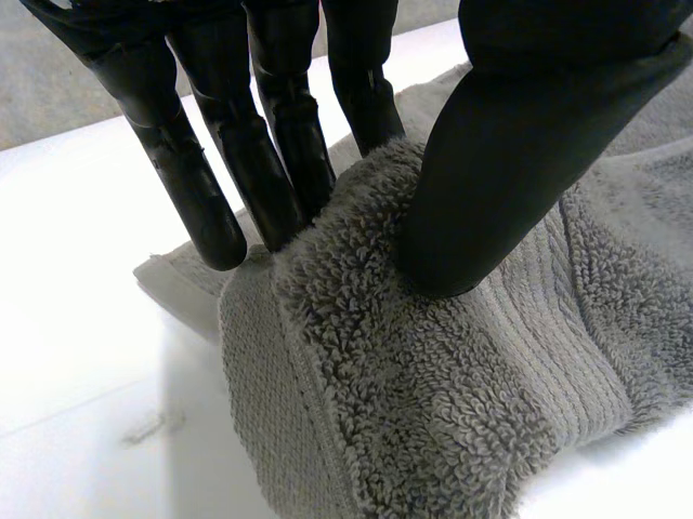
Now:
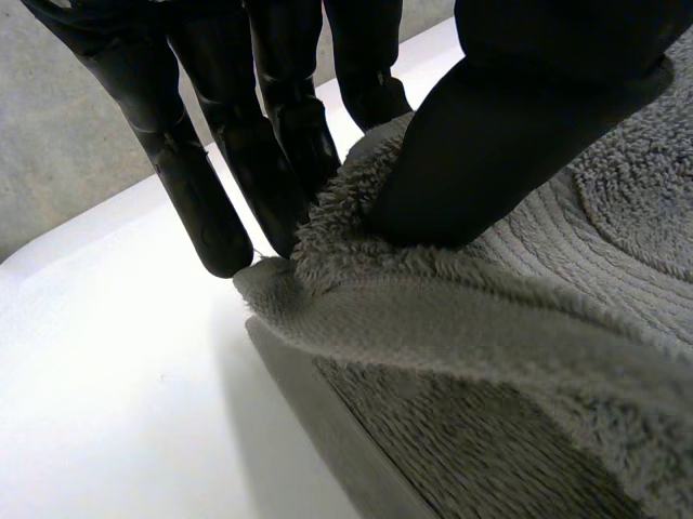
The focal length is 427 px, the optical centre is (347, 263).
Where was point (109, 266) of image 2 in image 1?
[56, 194]
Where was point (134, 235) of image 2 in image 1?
[85, 170]
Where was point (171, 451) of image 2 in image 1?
[80, 341]
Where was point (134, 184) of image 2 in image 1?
[94, 123]
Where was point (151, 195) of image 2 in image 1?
[112, 132]
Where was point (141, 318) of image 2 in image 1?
[76, 241]
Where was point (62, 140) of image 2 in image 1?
[26, 64]
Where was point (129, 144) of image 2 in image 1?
[95, 83]
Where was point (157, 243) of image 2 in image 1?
[104, 181]
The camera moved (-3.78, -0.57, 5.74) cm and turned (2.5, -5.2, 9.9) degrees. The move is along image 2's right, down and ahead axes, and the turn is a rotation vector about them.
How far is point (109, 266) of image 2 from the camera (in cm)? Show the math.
Match in image 1: (56, 194)
Lens distortion: small
Corrected for the turn = (56, 194) rotated by (-2.5, 5.2, -9.9) degrees = (105, 261)
Parallax in y = 261 - 266 = -5 px, too small to triangulate
Depth: about 37.0 cm
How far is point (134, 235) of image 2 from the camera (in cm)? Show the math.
Match in image 1: (85, 170)
Lens distortion: small
Corrected for the turn = (85, 170) rotated by (-2.5, 5.2, -9.9) degrees = (127, 234)
Parallax in x = 127 - 134 = -7 px, too small to triangulate
Depth: about 40.9 cm
